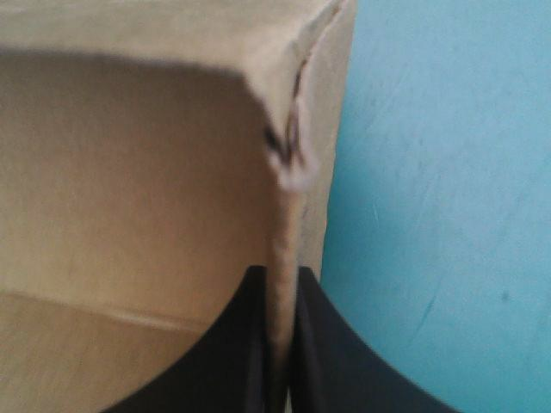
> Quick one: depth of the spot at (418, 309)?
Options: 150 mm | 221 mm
221 mm
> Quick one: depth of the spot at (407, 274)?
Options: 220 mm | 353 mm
220 mm
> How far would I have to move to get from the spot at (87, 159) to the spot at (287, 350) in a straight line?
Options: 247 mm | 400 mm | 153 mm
153 mm
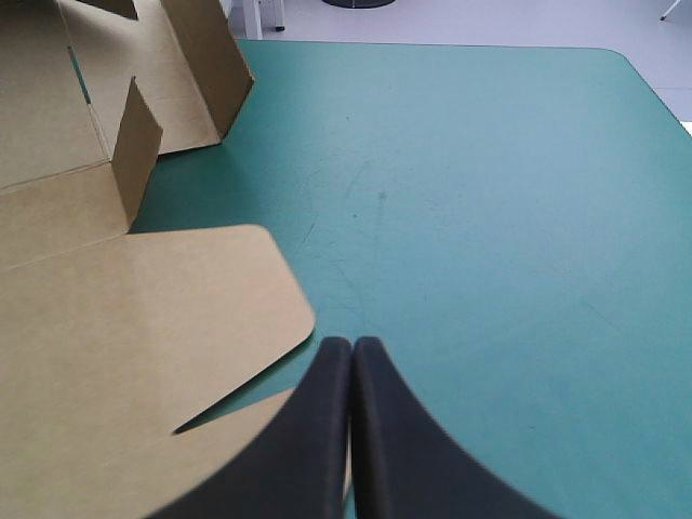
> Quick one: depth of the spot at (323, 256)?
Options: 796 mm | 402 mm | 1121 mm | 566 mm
402 mm
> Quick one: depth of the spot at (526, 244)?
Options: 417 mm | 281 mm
417 mm
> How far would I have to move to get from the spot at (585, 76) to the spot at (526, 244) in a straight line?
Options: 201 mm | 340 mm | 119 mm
340 mm
